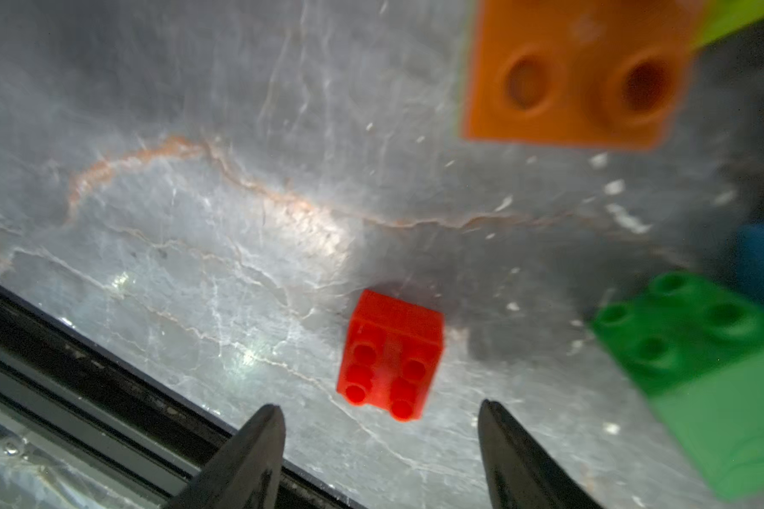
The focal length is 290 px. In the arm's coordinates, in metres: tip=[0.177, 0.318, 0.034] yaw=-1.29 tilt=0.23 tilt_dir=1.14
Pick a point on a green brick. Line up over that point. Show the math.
Green brick: at (705, 350)
Where the gripper would land: (383, 413)
Gap right in the picture ≈ 0.079 m
Gap up in the picture ≈ 0.038 m
Picture right, in the arm's axes = (cos(yaw), sin(yaw)) = (cos(-1.29), sin(-1.29)) = (0.277, -0.961)
Picture up, in the arm's axes = (-sin(yaw), cos(yaw)) = (0.961, 0.277)
Move = gap right · picture right + gap up · picture up = 0.079 · (0.277, -0.961) + 0.038 · (0.961, 0.277) = (0.058, -0.065) m
Target = tip + move = (0.177, 0.318) + (0.058, -0.065) = (0.235, 0.253) m
Distance to move = √(0.058² + (-0.065)²) = 0.087 m
Lined up to begin with (within 0.02 m)? 0.087 ≥ 0.02, so no
